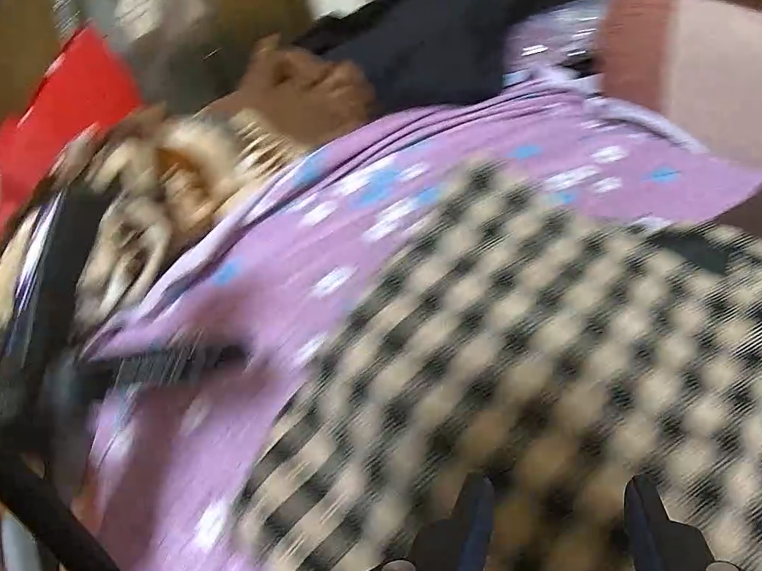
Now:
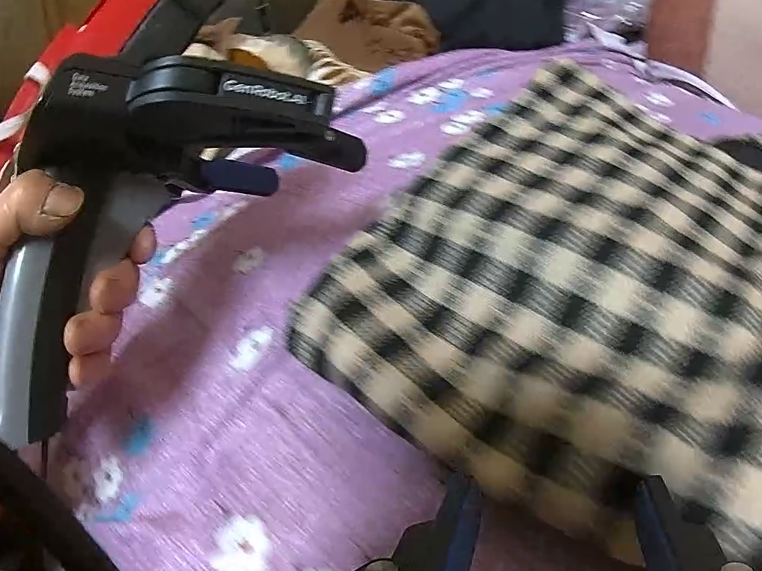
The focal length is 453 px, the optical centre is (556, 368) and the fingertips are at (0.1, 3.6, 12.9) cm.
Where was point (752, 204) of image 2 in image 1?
[697, 330]
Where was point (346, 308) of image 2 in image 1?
[285, 500]
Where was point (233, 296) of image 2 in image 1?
[186, 459]
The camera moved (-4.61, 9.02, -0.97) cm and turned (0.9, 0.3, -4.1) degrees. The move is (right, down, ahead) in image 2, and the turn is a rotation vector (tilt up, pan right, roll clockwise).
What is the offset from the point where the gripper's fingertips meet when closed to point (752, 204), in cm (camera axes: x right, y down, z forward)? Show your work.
Match in image 1: (697, 330)
Lens distortion: too large to triangulate
Estimated depth ≈ 23.9 cm
Right of the camera ≈ 11.7 cm
Down from the camera ≈ -9.8 cm
Offset = (right, down, depth) - fingertips = (11.7, -9.8, 23.9) - (0.1, 3.6, 12.9) = (11.6, -13.4, 11.0) cm
Would the fingertips close on that exact spot? no
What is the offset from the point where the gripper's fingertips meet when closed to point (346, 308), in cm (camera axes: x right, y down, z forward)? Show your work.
Match in image 1: (285, 500)
Lens distortion: too large to triangulate
Estimated depth ≈ 18.7 cm
Right of the camera ≈ -9.5 cm
Down from the camera ≈ -2.7 cm
Offset = (right, down, depth) - fingertips = (-9.5, -2.7, 18.7) - (0.1, 3.6, 12.9) = (-9.6, -6.3, 5.8) cm
Would the fingertips close on that exact spot? no
